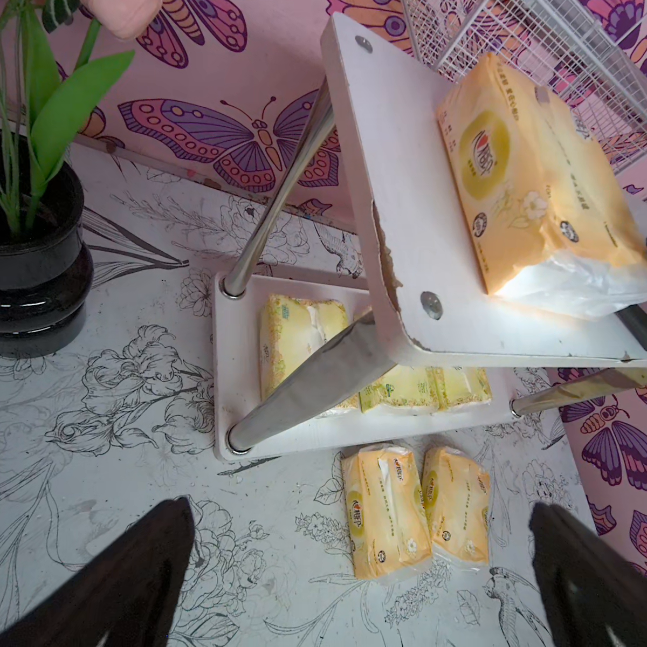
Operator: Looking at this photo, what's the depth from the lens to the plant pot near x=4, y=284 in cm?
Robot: about 24.9cm
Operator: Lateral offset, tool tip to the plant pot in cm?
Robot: 24.8cm left
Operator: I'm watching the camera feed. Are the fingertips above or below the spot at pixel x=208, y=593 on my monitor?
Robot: above
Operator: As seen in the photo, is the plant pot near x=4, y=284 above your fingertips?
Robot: yes
